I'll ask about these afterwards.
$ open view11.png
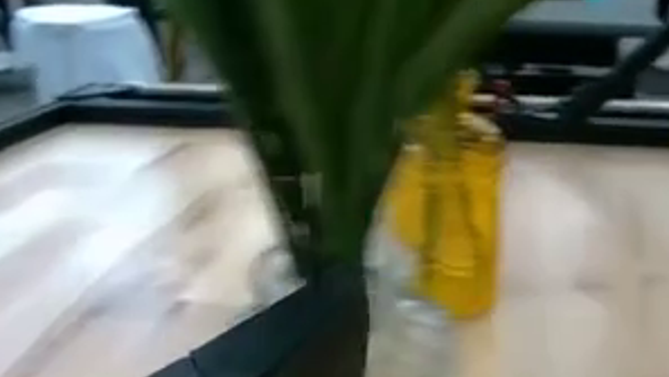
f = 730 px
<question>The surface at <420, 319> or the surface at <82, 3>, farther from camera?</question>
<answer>the surface at <82, 3></answer>
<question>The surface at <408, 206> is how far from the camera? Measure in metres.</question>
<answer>0.390 m</answer>
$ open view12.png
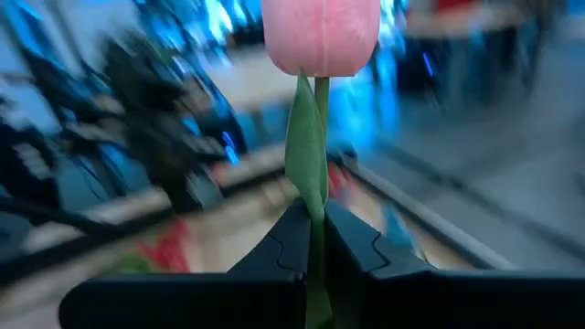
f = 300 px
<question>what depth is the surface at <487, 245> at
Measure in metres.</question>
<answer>1.532 m</answer>
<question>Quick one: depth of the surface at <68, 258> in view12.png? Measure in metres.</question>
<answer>0.600 m</answer>
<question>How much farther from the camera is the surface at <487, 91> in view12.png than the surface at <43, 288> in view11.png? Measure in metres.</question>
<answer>2.425 m</answer>
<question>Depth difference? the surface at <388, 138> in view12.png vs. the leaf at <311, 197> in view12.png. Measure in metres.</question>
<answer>2.779 m</answer>
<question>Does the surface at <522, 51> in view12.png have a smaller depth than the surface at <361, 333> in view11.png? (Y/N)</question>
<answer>N</answer>
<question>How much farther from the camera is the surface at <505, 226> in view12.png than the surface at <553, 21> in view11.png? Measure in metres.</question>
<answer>0.671 m</answer>
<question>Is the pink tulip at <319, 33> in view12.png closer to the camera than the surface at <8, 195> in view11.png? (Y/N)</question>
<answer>Y</answer>
